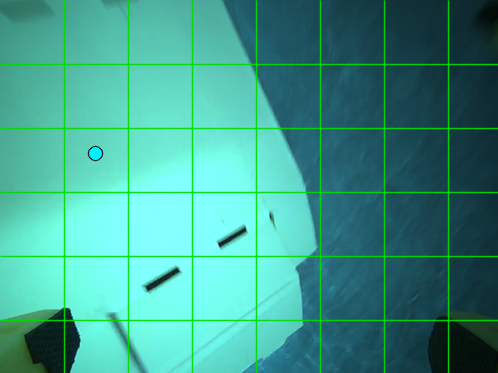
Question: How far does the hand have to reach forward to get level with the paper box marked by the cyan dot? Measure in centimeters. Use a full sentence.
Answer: Along where the gripper points, the separation between its tips and the paper box marked by the cyan dot is 11.7 cm.

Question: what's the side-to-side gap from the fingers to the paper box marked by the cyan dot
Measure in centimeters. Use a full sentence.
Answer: To line the gripper up with the paper box marked by the cyan dot, it needs to move 8.6 cm to the left.

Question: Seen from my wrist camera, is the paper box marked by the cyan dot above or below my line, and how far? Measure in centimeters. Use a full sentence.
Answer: In the gripper's own frame, the paper box marked by the cyan dot's up/down displacement from the approach line is 0.4 cm up.

